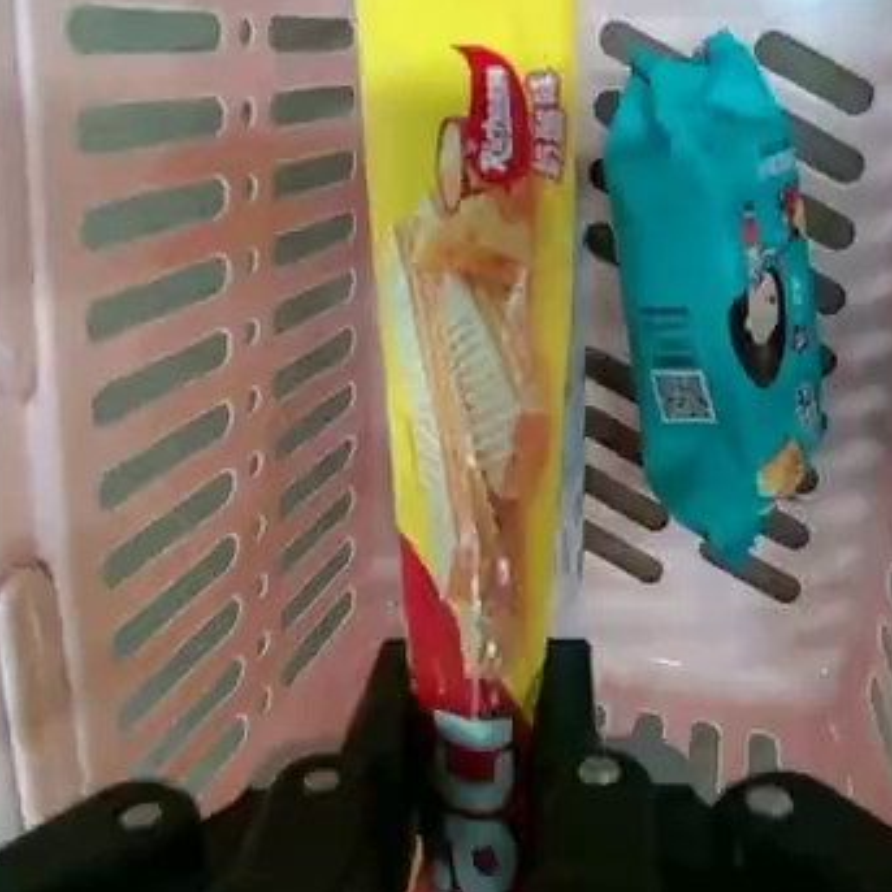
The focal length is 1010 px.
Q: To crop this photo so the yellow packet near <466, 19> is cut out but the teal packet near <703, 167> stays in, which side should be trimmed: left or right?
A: Left.
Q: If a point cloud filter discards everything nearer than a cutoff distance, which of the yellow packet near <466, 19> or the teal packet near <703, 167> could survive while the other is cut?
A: The teal packet.
